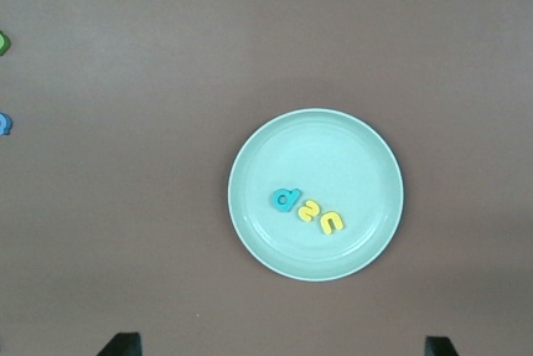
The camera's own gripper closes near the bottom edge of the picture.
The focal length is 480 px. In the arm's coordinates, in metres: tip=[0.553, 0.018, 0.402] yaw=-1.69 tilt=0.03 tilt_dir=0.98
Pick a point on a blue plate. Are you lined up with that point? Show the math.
Blue plate: pixel (322, 154)
Where the gripper would land: (315, 187)
Offset right in the image ~ 0.008 m
Offset up in the image ~ 0.039 m
Image right, in the arm's axes = (cos(yaw), sin(yaw)) = (cos(-1.69), sin(-1.69)) = (-0.119, -0.993)
Image up, in the arm's axes = (-sin(yaw), cos(yaw)) = (0.993, -0.119)
Move = offset right * image right + offset up * image up = 0.008 * (-0.119, -0.993) + 0.039 * (0.993, -0.119) = (0.038, -0.013) m
Target = tip + move = (0.553, 0.018) + (0.038, -0.013) = (0.591, 0.005) m
Length of the move = sqrt(0.038**2 + (-0.013)**2) = 0.040 m
Lined up (within 0.02 m)? 0.040 >= 0.02, so no
